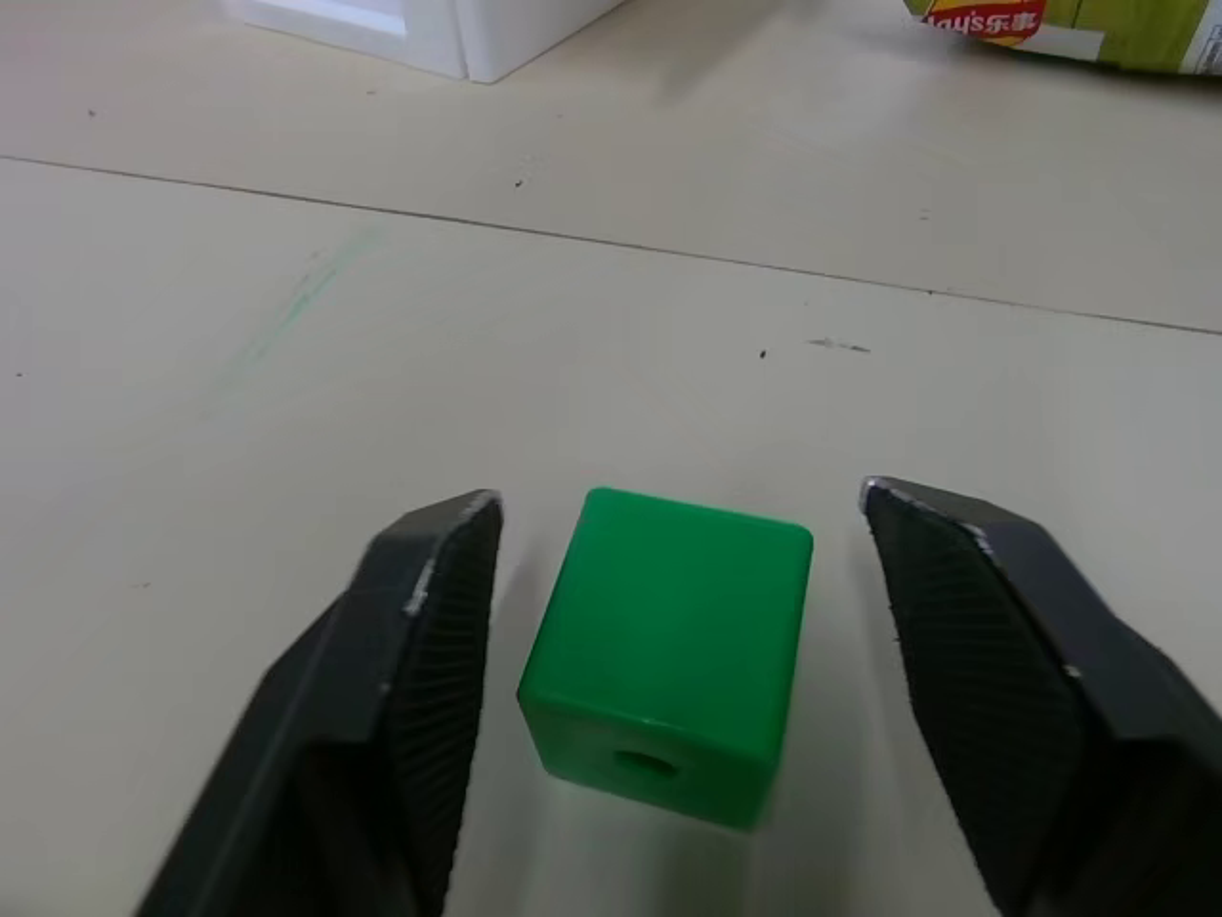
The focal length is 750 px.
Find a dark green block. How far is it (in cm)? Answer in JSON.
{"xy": [671, 652], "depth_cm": 8.3}
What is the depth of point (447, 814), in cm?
8.0
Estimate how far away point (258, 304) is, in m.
0.172
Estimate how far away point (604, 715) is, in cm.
7.9
